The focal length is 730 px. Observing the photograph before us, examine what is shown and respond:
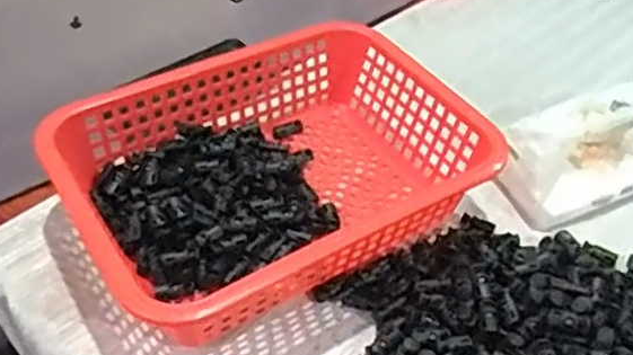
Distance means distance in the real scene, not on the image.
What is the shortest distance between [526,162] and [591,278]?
0.107m

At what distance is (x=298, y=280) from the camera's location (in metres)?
0.494

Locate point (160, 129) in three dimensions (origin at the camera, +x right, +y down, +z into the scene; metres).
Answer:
(-0.123, -0.038, 0.576)

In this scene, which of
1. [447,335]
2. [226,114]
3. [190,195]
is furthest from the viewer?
[226,114]

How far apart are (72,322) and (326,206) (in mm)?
200

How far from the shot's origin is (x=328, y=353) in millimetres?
496

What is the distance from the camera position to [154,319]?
0.430 metres

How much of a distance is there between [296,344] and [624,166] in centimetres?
31.3

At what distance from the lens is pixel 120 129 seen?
0.558 metres

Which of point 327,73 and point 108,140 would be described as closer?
point 108,140

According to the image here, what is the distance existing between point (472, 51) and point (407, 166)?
0.193 metres

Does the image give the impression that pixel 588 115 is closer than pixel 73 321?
No

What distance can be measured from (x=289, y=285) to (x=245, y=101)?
0.184 meters

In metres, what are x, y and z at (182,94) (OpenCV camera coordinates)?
(-0.105, -0.066, 0.572)

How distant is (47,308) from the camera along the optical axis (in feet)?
1.650

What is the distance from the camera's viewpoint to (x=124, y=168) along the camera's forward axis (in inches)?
22.15

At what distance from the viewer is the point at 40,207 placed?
1.852ft

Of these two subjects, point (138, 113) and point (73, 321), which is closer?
point (73, 321)

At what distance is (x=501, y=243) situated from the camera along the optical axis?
1.803ft

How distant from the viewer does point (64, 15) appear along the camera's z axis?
2.440ft

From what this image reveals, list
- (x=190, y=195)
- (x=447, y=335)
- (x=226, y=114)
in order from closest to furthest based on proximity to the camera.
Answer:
(x=447, y=335) < (x=190, y=195) < (x=226, y=114)

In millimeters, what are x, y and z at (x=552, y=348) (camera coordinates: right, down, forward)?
(147, 107, 459)

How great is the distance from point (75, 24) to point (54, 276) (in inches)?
12.18
